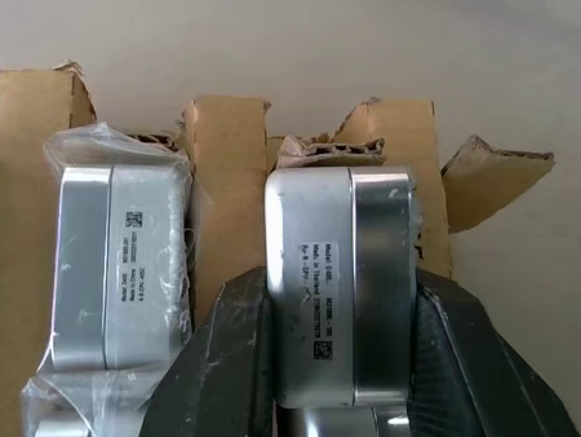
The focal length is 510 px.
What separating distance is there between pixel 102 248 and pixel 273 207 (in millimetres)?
39

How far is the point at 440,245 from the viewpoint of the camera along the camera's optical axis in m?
0.122

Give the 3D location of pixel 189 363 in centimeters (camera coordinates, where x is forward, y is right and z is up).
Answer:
(6.6, -1.3, -1.9)

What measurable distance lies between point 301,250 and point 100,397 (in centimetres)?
4.7

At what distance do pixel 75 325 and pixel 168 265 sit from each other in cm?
2.1

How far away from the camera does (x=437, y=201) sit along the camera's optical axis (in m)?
0.124

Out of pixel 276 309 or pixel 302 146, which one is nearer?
pixel 276 309

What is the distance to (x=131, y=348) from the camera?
0.096m

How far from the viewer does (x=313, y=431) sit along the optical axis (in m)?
0.087

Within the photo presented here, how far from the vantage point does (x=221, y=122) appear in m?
0.125

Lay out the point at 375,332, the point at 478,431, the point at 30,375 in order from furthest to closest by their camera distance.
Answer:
the point at 30,375 > the point at 375,332 > the point at 478,431

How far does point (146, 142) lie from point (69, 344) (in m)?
0.047

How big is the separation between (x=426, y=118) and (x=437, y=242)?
32 mm

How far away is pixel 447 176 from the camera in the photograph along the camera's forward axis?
0.429 ft

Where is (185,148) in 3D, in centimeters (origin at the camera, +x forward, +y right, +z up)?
(12.7, -2.6, 1.7)

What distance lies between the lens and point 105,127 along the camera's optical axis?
112mm

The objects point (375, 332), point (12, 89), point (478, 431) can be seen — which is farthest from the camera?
point (12, 89)

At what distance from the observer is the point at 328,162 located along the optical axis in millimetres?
107

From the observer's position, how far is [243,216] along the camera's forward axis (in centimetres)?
11.8

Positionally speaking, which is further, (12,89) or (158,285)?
(12,89)

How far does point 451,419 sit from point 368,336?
19 millimetres

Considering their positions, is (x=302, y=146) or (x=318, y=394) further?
(x=302, y=146)

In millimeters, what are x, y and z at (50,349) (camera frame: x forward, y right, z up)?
(96, -46, -25)
